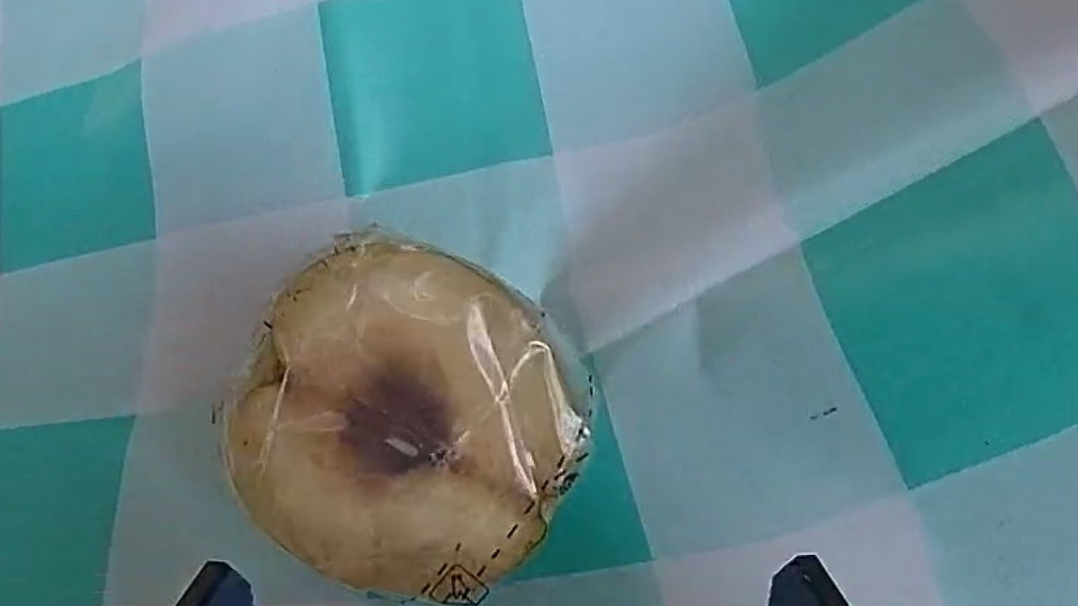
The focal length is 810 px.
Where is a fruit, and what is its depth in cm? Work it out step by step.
Position in the image: (407, 426)
Opposite edges: (337, 580), (478, 270)
Span in pixels = sqrt((478 - 337)^2 + (580 - 270)^2) = 341 px
Actual span ≈ 6.1 cm
Depth = focal length * actual span / span in pixels = 810 * 6.1 / 341 = 14.5 cm
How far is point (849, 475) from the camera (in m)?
0.15
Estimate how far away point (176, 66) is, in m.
0.21
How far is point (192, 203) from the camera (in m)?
0.21
